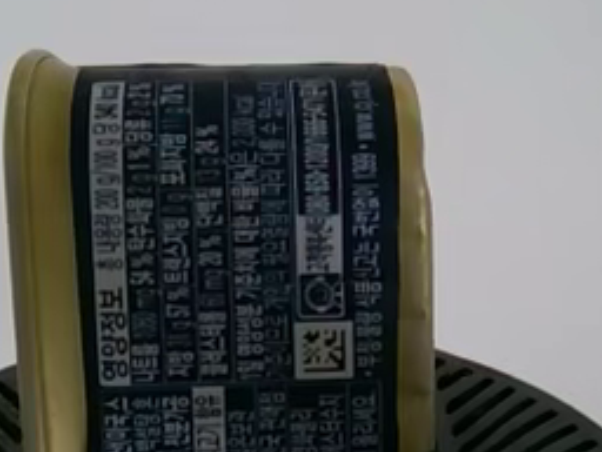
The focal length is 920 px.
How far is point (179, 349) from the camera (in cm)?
10.2
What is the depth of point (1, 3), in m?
0.74
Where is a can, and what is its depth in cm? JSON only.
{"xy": [217, 227], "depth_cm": 10.1}
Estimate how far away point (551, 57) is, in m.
0.68
